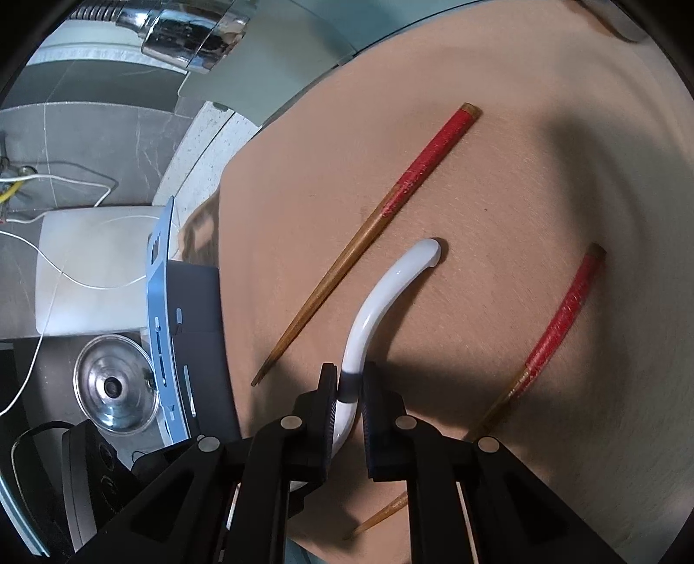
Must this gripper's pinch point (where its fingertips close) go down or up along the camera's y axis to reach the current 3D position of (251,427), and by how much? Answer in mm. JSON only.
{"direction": "down", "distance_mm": 79}

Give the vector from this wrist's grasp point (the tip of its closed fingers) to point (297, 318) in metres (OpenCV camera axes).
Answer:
(-0.030, -0.025, 0.024)

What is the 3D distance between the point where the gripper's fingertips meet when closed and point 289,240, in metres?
0.088

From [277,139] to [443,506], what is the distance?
224 mm

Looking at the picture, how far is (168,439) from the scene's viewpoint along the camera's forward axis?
60.6cm

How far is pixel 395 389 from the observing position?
0.114m

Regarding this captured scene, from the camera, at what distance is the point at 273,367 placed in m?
0.179

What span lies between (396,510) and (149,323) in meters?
0.379

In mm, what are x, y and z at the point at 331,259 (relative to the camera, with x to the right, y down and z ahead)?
(-9, -21, 137)

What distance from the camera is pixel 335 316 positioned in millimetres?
137

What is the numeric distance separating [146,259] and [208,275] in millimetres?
174

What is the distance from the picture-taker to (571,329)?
67 millimetres

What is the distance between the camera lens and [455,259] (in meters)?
0.095

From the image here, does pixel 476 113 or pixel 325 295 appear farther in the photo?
pixel 325 295

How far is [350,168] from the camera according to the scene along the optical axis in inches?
5.01

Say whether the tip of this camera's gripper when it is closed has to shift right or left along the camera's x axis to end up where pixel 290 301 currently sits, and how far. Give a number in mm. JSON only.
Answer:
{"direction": "left", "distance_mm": 36}

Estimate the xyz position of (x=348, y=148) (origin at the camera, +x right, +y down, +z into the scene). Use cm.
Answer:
(0.0, -8.1, 12.8)

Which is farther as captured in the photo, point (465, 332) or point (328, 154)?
point (328, 154)

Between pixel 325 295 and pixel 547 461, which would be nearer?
pixel 547 461

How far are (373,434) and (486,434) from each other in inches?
2.06

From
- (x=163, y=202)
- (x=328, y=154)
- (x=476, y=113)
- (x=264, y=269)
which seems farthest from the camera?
(x=163, y=202)

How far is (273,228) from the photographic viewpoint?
0.174 metres

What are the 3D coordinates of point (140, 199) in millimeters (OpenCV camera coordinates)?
(-475, -229, 445)

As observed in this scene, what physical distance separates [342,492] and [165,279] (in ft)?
0.728

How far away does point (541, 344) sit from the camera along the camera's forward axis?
0.236 ft

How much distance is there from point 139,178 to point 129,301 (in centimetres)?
25.8

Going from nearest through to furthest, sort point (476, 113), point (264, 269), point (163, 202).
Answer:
point (476, 113)
point (264, 269)
point (163, 202)
